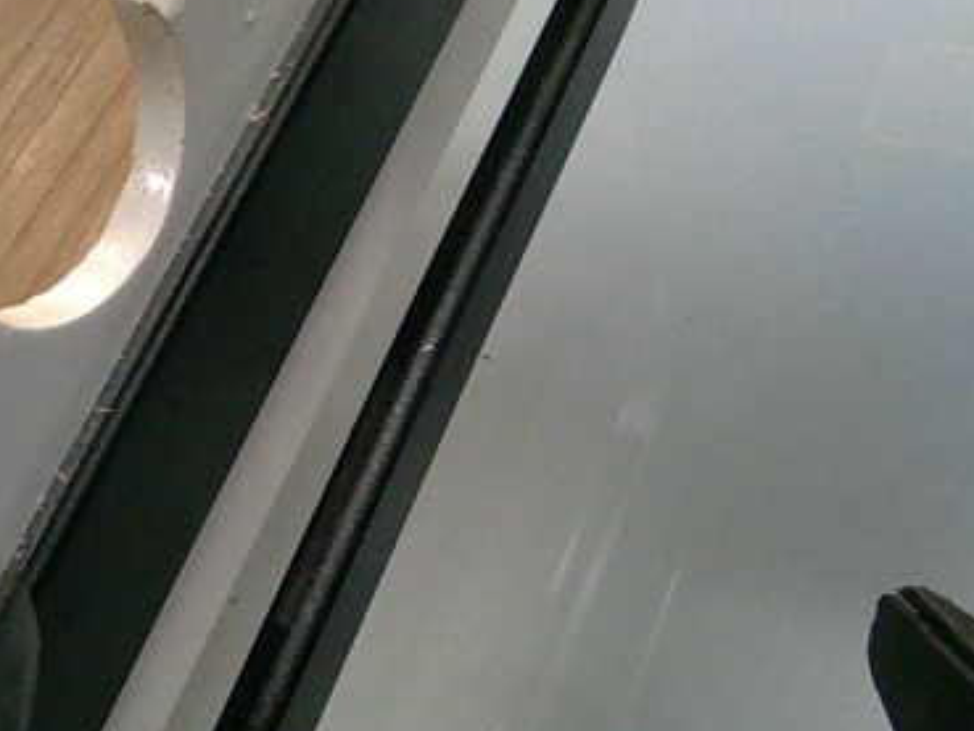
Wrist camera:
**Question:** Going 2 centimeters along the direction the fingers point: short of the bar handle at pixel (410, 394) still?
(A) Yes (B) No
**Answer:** A

